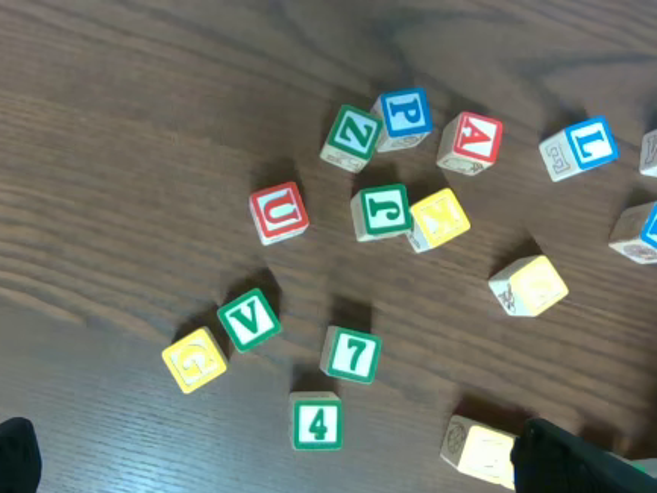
Q1. How far ahead, along the approach direction, is the yellow block at column 193, row 357 from the gripper fingers? Use m. Answer in JSON.
A1. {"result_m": 0.176}

Q2. Test item: indicate whether the yellow block at column 193, row 357 is located left or right of the gripper. Answer in JSON.
A2. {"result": "left"}

Q3. how should the end effector move to reach the wooden block at column 580, row 149, relative to itself
Use m. Answer in JSON. Positive means right and up and forward.
A3. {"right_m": 0.203, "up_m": 0.004, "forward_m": 0.255}

